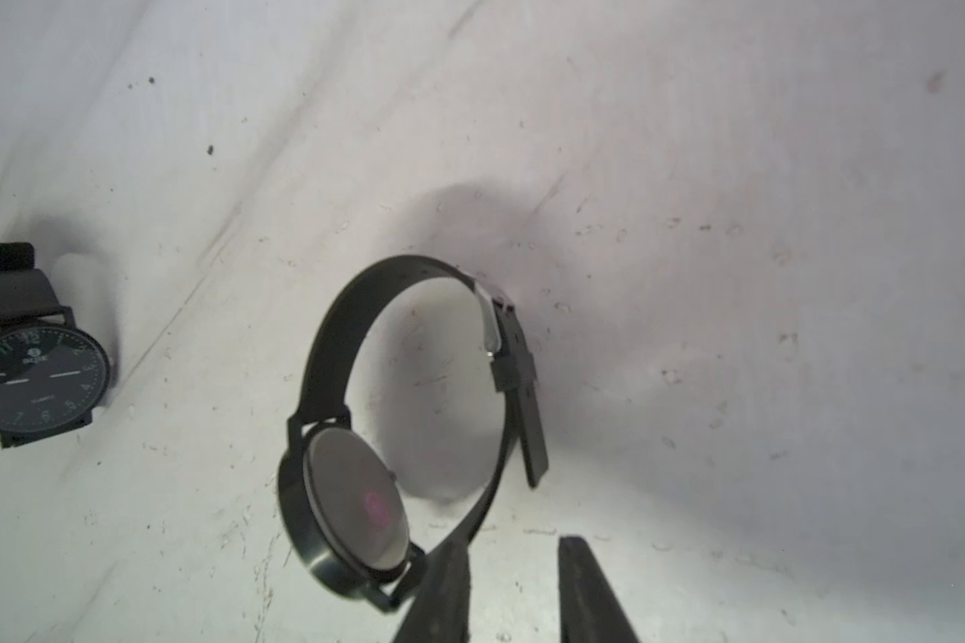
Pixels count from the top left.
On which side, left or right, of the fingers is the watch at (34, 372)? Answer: left
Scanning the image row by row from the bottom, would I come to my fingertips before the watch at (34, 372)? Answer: yes
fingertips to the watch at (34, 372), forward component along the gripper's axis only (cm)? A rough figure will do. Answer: 8 centimetres
